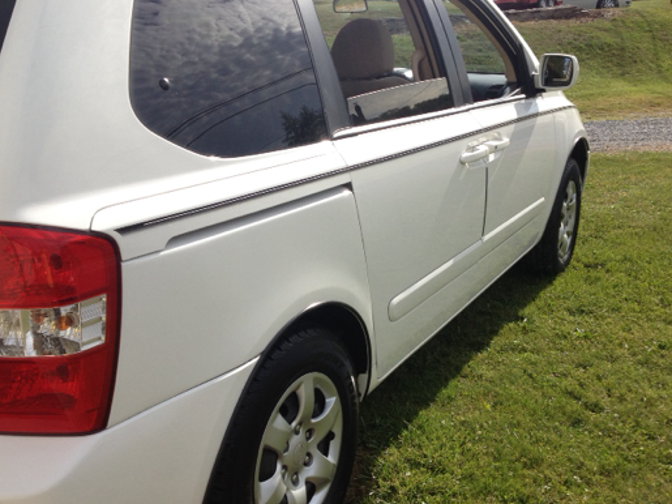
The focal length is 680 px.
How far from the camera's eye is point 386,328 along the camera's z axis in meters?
2.56

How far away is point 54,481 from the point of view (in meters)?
1.42

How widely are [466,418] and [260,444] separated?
4.56ft

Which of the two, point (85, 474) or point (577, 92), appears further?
point (577, 92)

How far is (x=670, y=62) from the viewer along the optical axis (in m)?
22.7

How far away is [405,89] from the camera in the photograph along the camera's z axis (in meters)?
2.89

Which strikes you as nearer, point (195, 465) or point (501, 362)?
point (195, 465)

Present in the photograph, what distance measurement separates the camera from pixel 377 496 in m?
2.56

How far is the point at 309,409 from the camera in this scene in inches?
84.9

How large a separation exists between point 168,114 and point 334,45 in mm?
1340

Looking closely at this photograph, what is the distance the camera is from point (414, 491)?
2.57 meters

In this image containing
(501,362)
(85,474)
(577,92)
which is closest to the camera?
(85,474)

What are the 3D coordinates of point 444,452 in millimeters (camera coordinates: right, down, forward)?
(443, 819, 2781)

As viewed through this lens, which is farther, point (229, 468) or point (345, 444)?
point (345, 444)

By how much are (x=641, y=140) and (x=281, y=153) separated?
10.8 meters

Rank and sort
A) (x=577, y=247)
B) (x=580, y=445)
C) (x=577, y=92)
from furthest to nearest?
(x=577, y=92) → (x=577, y=247) → (x=580, y=445)

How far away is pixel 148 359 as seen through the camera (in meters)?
1.56

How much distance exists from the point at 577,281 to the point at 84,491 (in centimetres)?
386

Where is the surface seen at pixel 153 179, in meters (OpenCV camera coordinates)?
(-0.43, -0.17, 1.64)

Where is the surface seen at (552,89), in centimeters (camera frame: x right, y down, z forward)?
(128, -96, 402)

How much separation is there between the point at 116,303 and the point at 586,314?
3337 mm

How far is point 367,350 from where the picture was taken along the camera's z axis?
2478 mm

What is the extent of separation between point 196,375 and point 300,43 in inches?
44.7
